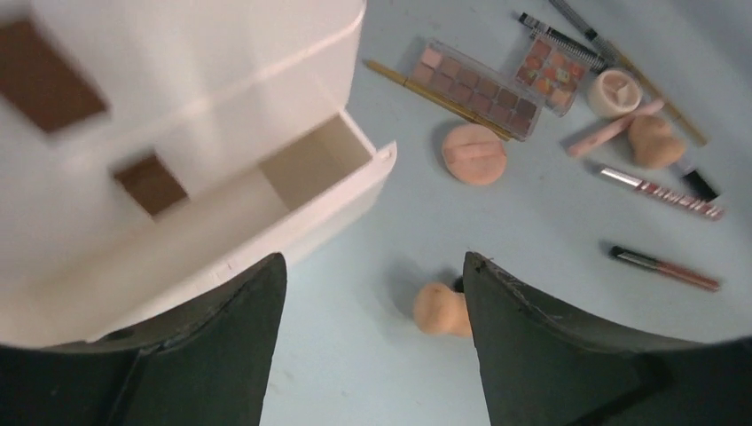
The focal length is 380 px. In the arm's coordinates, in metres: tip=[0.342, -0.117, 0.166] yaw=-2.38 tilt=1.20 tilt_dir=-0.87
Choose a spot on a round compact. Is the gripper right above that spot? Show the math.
Round compact: pixel (614, 93)
Spot straight below the gripper: (347, 298)
Gap right in the picture ≈ 0.269 m
Gap up in the picture ≈ 0.207 m
Picture right, in the arm's axes = (cos(yaw), sin(yaw)) = (cos(-2.38), sin(-2.38)) = (-0.724, -0.690)
Picture up, in the arm's axes = (-sin(yaw), cos(yaw)) = (0.690, -0.724)
Move = gap right · picture right + gap up · picture up = 0.269 · (-0.724, -0.690) + 0.207 · (0.690, -0.724) = (-0.052, -0.335) m
New position = tip + move = (0.342, -0.117) + (-0.052, -0.335) = (0.290, -0.452) m
Length of the move = √((-0.052)² + (-0.335)²) = 0.339 m
Lined up (within 0.02 m)? 0.339 ≥ 0.02, so no
